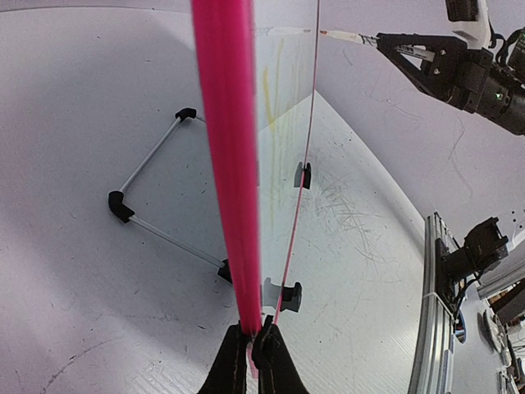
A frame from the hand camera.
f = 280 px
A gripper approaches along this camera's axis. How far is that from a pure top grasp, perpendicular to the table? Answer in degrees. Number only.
52

